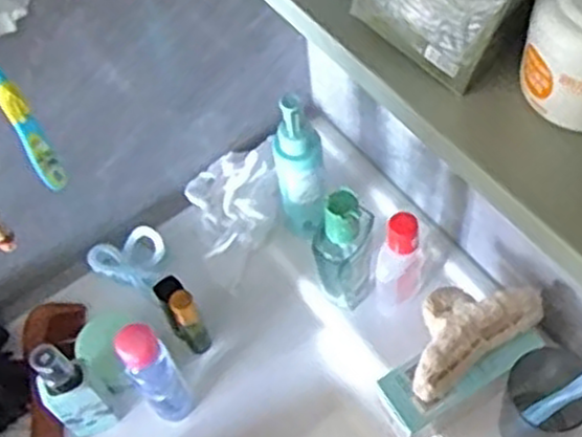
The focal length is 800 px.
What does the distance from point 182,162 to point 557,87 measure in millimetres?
449

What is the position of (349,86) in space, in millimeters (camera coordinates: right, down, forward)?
(52, -117, 713)

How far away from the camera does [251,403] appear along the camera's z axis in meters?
0.666

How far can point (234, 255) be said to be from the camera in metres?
0.708

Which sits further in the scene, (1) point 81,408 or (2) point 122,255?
(2) point 122,255

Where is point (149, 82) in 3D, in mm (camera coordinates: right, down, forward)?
(-108, -104, 634)

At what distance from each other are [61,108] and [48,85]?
2.4cm

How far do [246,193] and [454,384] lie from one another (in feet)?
0.862

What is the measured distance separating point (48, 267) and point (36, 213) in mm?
69

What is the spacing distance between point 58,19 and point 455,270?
1.228 feet

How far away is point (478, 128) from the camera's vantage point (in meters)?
0.373

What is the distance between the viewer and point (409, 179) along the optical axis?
70.6 centimetres

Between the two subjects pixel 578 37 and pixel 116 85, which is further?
pixel 116 85

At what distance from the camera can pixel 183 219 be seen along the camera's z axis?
74.0 cm

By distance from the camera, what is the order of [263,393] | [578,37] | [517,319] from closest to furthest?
[578,37], [517,319], [263,393]

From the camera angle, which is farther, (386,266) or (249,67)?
(249,67)

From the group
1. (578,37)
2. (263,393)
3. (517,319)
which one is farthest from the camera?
(263,393)

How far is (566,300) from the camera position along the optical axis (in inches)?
23.71

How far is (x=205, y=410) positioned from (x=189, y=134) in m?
0.234

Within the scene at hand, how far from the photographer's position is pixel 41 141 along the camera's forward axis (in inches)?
18.80

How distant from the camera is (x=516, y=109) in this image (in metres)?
0.363

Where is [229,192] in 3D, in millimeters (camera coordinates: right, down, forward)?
(-54, -23, 731)

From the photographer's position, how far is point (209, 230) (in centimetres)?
73.0
